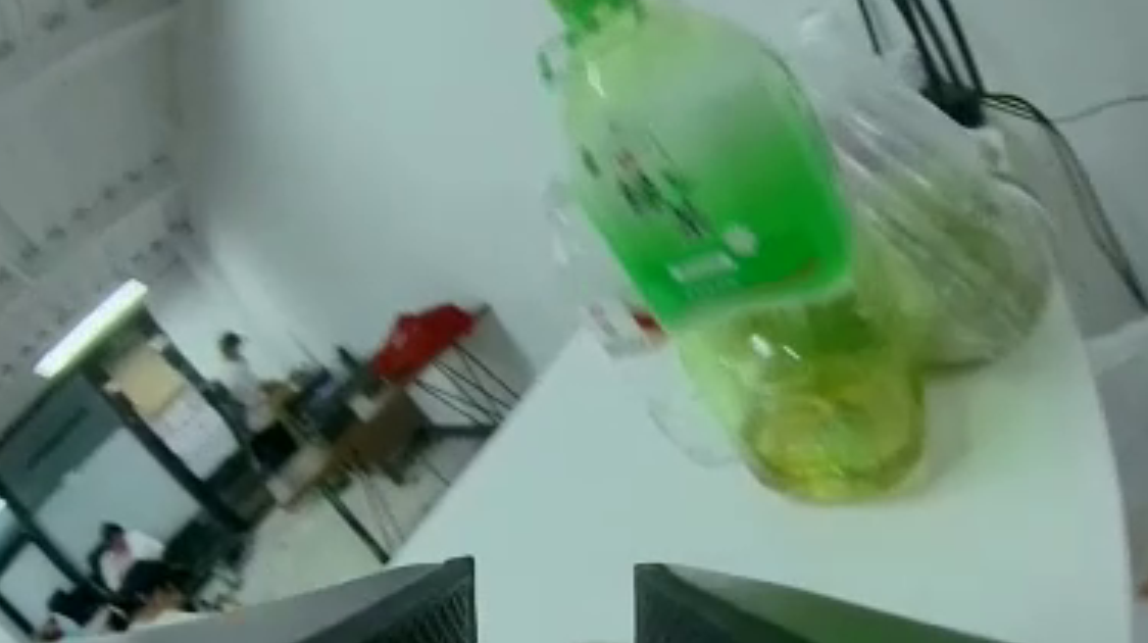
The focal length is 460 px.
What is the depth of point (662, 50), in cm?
15.1
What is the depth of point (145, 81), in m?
1.948
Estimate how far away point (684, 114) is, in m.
0.149
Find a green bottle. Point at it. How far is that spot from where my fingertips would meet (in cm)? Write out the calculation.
Where the fingertips would meet: pixel (518, 558), depth ≈ 10.7 cm
Green bottle: pixel (705, 176), depth ≈ 15.7 cm
Ahead = object depth - fingertip depth = 15.7 - 10.7 = 5.0 cm
Right of the fingertips ≈ 6.5 cm
Down from the fingertips ≈ -11.3 cm
Straight-line distance = √(ahead² + right² + down²) = √(5.0² + 6.5² + (-11.3)²) = 14.0 cm
